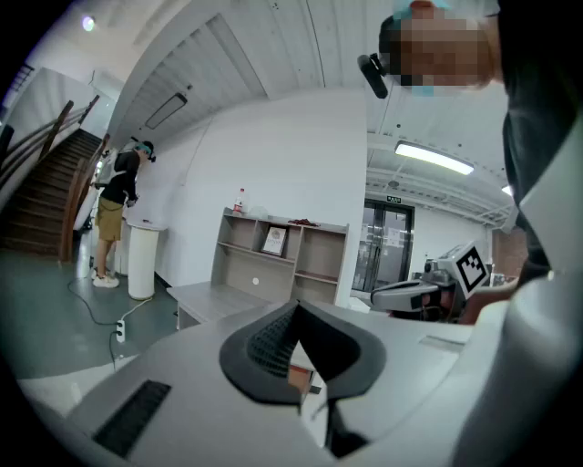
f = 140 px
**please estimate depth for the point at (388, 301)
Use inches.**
6.9

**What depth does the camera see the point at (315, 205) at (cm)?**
93.4

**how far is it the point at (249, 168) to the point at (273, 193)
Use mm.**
386

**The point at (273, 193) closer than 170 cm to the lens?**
yes

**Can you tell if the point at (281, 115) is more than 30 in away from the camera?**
yes

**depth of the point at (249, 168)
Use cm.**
114.0

